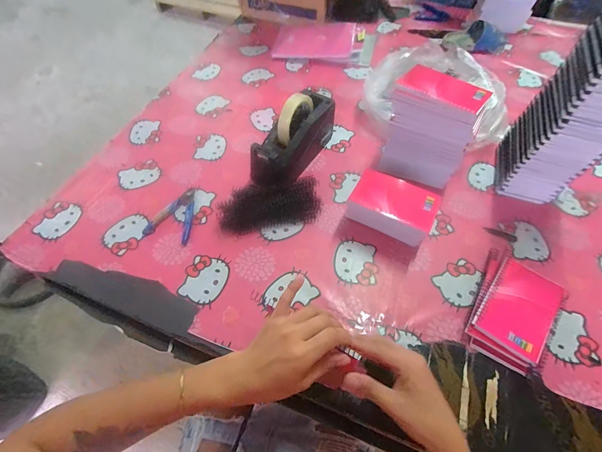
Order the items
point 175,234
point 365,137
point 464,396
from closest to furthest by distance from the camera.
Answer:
point 464,396
point 175,234
point 365,137

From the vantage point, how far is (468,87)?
46.7cm

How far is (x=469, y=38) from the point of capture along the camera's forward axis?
0.831 metres

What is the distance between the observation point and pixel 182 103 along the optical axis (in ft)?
2.435

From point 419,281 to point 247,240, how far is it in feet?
0.996

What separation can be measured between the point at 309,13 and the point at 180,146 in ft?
2.080

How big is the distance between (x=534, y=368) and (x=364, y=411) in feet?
0.921

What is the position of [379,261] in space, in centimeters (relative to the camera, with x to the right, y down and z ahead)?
(13.4, 6.1, 50.1)

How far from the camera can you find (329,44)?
85.0 centimetres

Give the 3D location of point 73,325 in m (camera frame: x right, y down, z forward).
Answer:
(-1.054, 0.459, 1.351)

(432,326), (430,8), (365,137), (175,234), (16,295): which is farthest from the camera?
(16,295)

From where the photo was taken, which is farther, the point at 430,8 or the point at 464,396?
the point at 430,8

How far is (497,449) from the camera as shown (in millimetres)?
368

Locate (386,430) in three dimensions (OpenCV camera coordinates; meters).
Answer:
(0.147, 0.350, 0.500)

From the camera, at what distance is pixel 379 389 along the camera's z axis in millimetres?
326

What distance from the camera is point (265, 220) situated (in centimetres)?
54.0

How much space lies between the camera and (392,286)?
0.480 m

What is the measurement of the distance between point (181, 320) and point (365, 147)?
497 millimetres

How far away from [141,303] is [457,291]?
511 mm

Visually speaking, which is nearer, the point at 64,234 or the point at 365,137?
the point at 64,234

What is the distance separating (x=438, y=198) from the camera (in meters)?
0.484

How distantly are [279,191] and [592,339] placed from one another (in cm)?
54.2

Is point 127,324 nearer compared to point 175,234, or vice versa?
point 127,324
